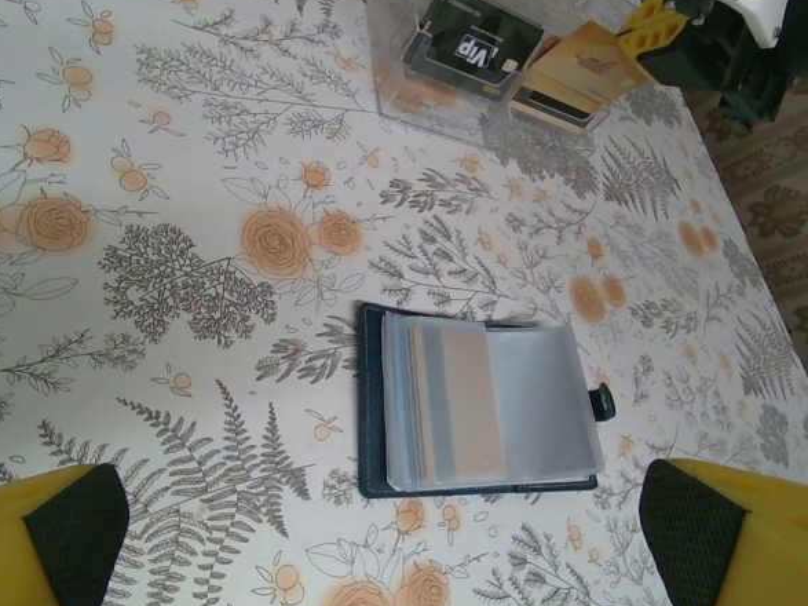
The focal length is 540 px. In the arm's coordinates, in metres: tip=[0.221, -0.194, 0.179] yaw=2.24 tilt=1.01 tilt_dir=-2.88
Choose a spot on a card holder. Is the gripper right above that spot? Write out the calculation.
Card holder: pixel (381, 434)
Where the gripper would land: (169, 517)
Offset right in the image: about 0.102 m
Offset up in the image: about 0.042 m
Image right, in the arm's axes = (cos(yaw), sin(yaw)) = (cos(2.24), sin(2.24)) = (-0.620, 0.784)
Image up, in the arm's axes = (-sin(yaw), cos(yaw)) = (-0.784, -0.620)
Move = offset right * image right + offset up * image up = 0.102 * (-0.620, 0.784) + 0.042 * (-0.784, -0.620) = (-0.096, 0.054) m
Target = tip + move = (0.221, -0.194) + (-0.096, 0.054) = (0.125, -0.140) m
Length of the move = sqrt((-0.096)^2 + 0.054^2) = 0.110 m
Lined up (within 0.02 m)? 0.110 >= 0.02, so no
